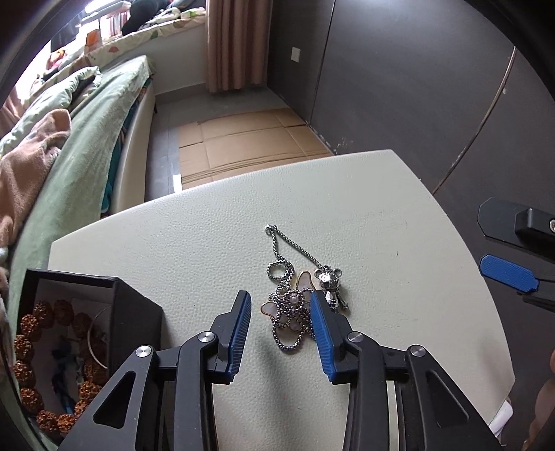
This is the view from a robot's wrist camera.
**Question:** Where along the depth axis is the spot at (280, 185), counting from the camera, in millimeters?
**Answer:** approximately 190 millimeters

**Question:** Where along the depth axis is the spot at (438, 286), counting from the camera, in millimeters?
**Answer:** approximately 150 millimeters

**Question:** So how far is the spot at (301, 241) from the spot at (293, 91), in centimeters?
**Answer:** approximately 123.8 centimeters

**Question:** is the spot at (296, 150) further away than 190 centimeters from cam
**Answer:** no

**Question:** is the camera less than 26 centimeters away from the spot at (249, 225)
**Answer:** yes

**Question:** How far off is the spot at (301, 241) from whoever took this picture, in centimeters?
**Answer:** approximately 16.4 centimeters

